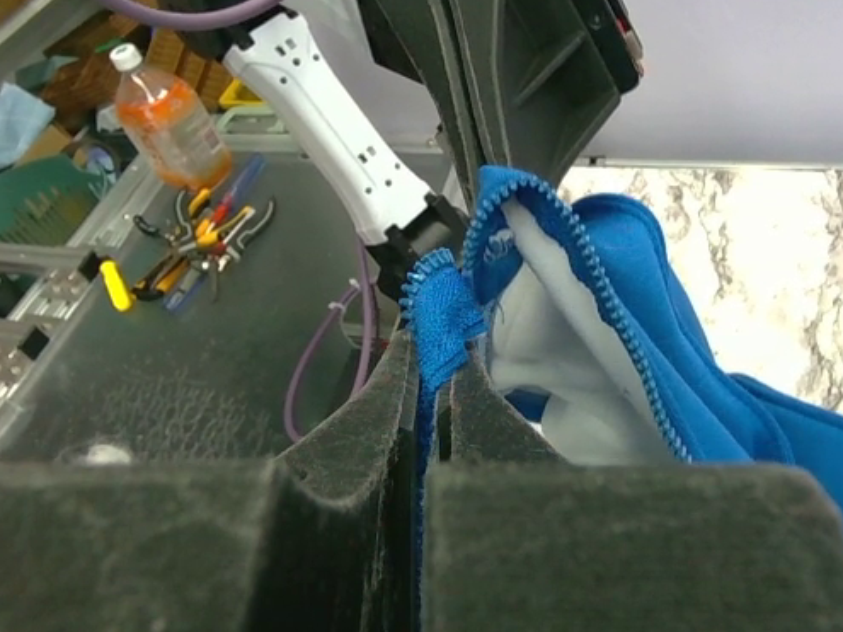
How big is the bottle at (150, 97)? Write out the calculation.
Physical size ≈ 19.6 cm
Edges: (118, 48), (209, 186)
Size in pixels = √((209 - 118)² + (186 - 48)²) = 165 px
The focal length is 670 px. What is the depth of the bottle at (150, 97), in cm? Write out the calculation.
Distance = focal length · physical size / size in pixels = 670 · 19.6 / 165 = 79.6 cm
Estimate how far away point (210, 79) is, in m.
2.278
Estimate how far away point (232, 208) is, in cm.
86.1
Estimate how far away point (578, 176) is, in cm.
79.3
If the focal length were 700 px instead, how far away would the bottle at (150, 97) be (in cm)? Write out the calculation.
Distance = focal length · physical size / size in pixels = 700 · 19.6 / 165 = 83.2 cm
